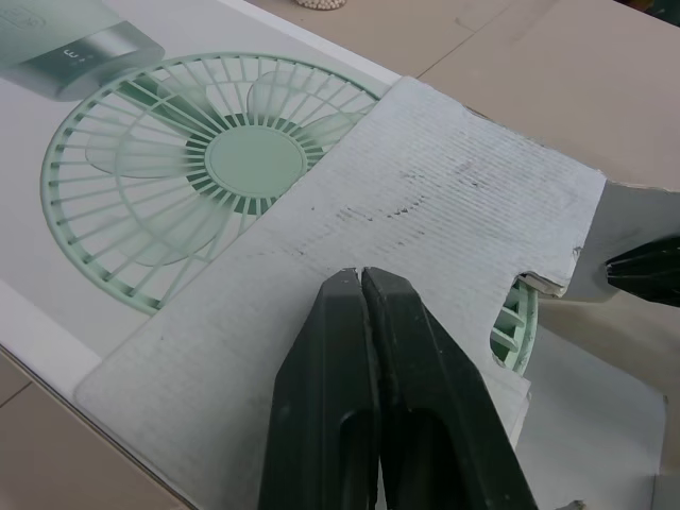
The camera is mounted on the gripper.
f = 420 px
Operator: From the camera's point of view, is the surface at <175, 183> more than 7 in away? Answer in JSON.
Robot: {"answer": false}
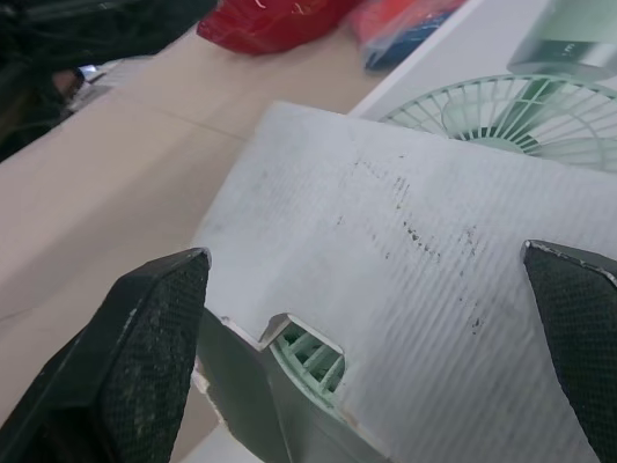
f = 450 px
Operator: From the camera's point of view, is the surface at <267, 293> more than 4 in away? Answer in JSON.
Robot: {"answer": true}
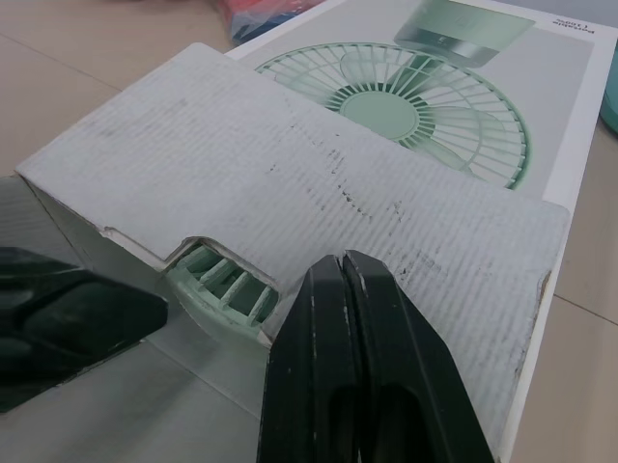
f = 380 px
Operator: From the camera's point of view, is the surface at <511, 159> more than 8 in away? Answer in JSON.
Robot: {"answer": false}
